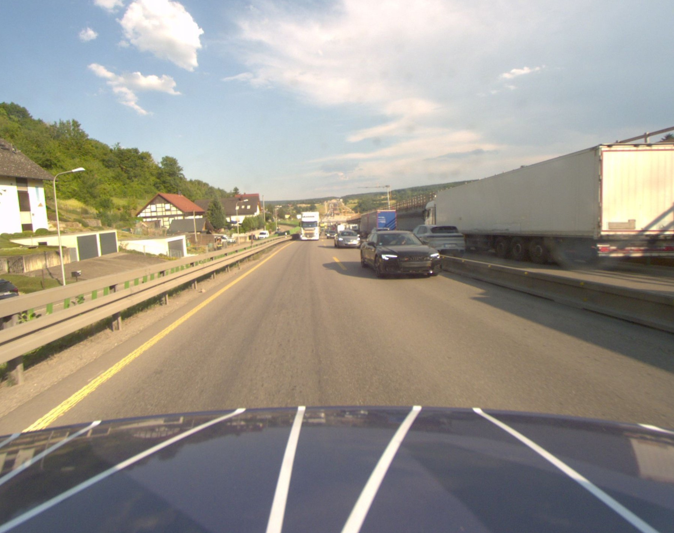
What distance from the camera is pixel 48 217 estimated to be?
34.0 metres

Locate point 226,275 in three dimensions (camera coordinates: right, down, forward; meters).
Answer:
(-4.48, 0.33, 13.27)

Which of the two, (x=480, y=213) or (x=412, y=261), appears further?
(x=480, y=213)

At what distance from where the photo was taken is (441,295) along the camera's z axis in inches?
349

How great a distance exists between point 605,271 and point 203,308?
537 inches

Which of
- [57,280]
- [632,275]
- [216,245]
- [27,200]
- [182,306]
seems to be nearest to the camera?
[182,306]

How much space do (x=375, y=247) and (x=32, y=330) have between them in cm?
997

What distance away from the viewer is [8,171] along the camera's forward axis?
92.8 feet

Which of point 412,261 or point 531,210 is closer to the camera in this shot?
point 412,261

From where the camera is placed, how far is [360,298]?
27.7 feet

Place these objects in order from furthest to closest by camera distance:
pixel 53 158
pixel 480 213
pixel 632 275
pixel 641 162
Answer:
1. pixel 53 158
2. pixel 480 213
3. pixel 632 275
4. pixel 641 162

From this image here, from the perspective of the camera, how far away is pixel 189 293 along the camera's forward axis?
9.21 m

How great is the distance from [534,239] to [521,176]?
2.72 m

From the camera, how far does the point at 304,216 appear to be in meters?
46.5

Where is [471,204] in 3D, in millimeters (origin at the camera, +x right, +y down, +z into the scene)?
(7214, -3437, 19349)

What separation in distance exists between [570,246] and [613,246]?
1.54 metres

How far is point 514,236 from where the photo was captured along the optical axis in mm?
15656

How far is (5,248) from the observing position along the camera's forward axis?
81.4 ft

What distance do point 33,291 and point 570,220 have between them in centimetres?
2659

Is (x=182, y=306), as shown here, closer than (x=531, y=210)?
Yes

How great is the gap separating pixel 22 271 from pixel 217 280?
20941mm

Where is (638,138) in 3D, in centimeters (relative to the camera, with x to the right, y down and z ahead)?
(1383, -600, 1698)

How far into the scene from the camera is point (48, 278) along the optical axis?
22.1 metres
